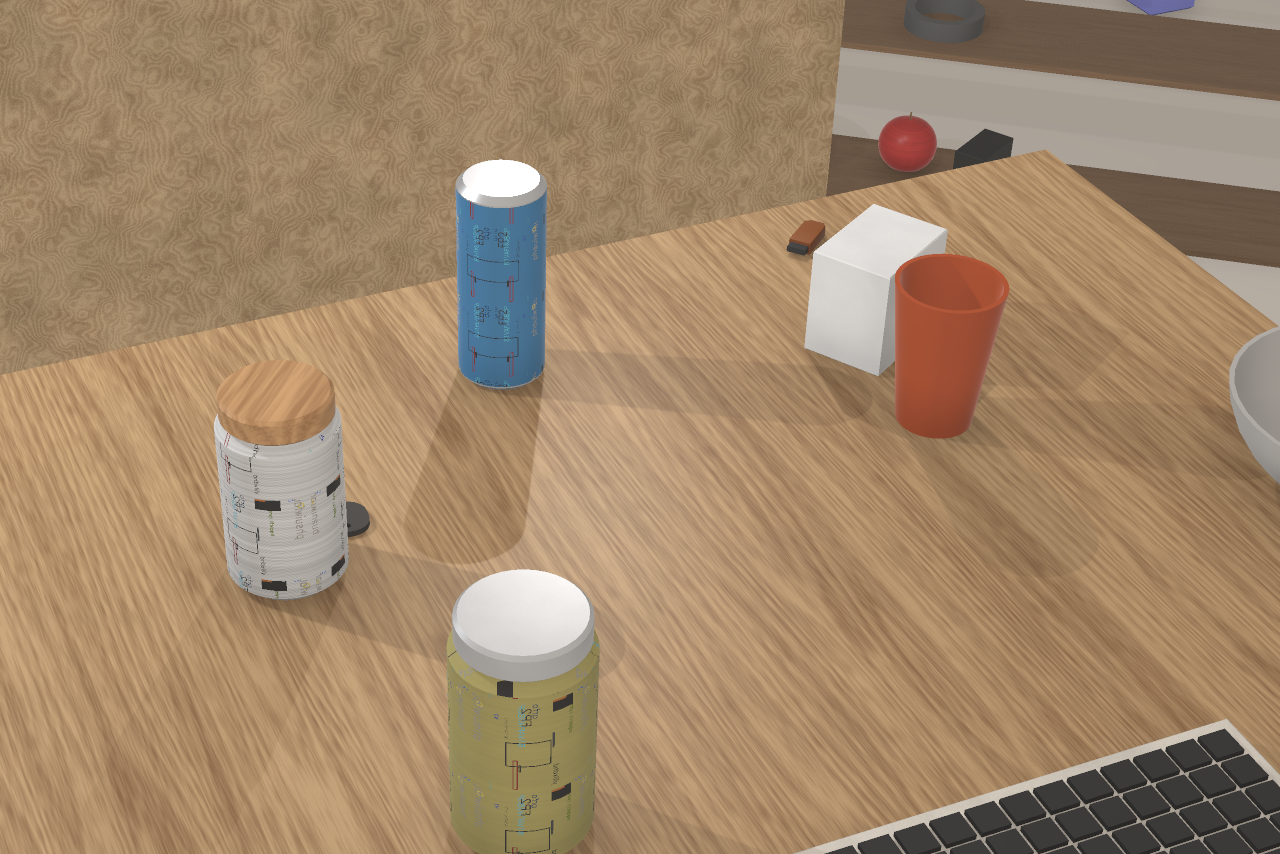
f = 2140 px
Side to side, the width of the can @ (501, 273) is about 0.05 meters.
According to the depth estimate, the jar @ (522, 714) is 0.93 meters from the camera.
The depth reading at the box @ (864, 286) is 1.30 meters.
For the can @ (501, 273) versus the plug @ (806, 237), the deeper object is the plug.
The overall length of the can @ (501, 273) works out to 0.14 meters.
